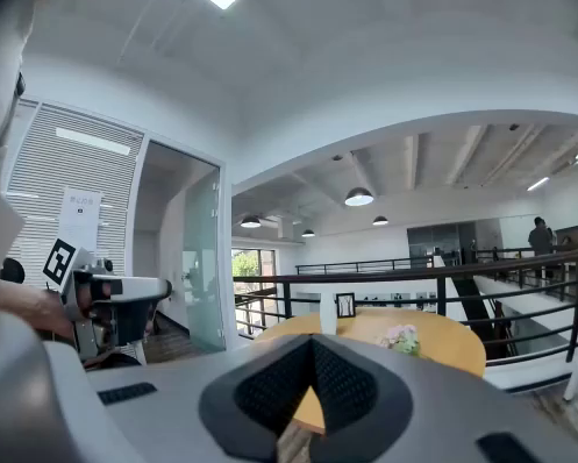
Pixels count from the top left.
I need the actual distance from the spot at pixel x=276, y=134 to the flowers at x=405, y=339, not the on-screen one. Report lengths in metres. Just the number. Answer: 2.14
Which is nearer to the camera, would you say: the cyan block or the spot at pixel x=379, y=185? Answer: not visible
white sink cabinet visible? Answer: no
